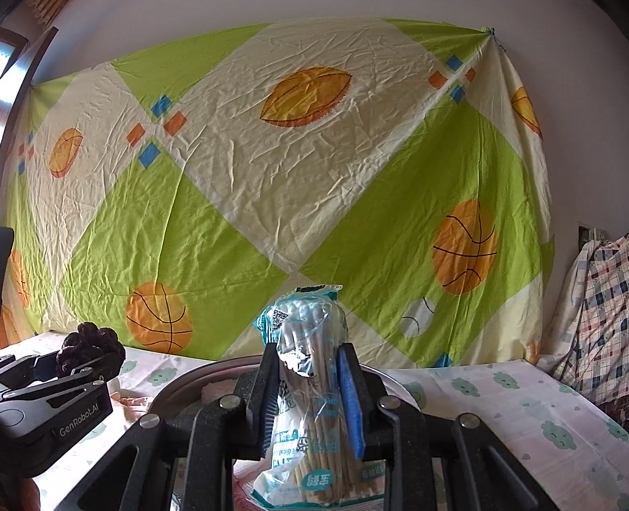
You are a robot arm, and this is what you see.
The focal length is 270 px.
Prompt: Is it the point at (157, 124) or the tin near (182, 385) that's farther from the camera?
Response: The point at (157, 124).

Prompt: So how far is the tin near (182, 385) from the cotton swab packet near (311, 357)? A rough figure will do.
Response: 23cm.

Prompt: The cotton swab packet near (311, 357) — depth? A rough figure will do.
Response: 11cm.

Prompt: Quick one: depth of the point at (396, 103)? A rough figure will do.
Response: 39cm.

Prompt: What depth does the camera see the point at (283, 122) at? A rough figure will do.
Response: 39cm.

